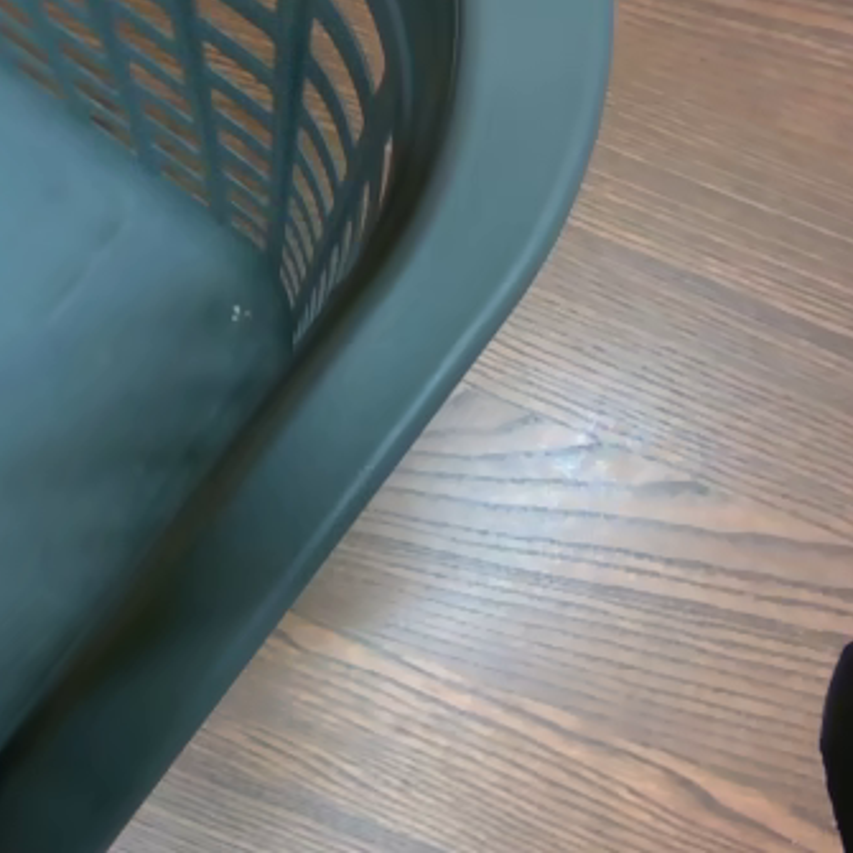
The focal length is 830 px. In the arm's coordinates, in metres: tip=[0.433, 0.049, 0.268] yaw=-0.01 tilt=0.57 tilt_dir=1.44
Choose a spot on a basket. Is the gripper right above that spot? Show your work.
Basket: pixel (128, 189)
Spot straight below the gripper: (328, 543)
Error right in the image ≈ -0.088 m
Error up in the image ≈ 0.149 m
Image right, in the arm's axes = (cos(yaw), sin(yaw)) = (cos(-0.01), sin(-0.01)) = (1.000, -0.010)
Image up, in the arm's axes = (-sin(yaw), cos(yaw)) = (0.010, 1.000)
Move = error right * image right + error up * image up = -0.088 * (1.000, -0.010) + 0.149 * (0.010, 1.000) = (-0.087, 0.150) m
Goal = tip + move = (0.433, 0.049) + (-0.087, 0.150) = (0.346, 0.199) m
Length of the move = sqrt((-0.087)^2 + 0.150^2) = 0.173 m
Lined up (within 0.02 m)? 0.173 >= 0.02, so no
